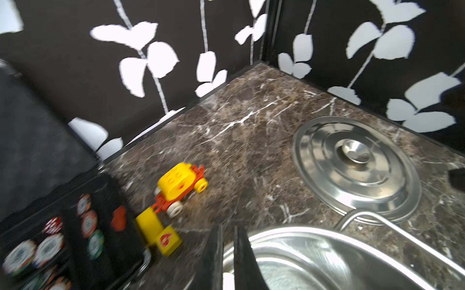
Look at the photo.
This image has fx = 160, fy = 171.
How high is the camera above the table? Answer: 33.3 centimetres
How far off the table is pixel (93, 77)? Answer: 16.0 centimetres
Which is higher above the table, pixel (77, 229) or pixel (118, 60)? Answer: Pixel (118, 60)
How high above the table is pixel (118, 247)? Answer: 2.1 centimetres
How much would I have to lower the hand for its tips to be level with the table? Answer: 22.7 centimetres
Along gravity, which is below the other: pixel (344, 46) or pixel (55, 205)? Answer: Pixel (55, 205)
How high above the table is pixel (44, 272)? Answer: 1.9 centimetres
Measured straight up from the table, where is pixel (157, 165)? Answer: 0.0 centimetres
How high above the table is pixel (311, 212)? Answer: 0.0 centimetres
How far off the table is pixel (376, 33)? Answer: 15.0 centimetres
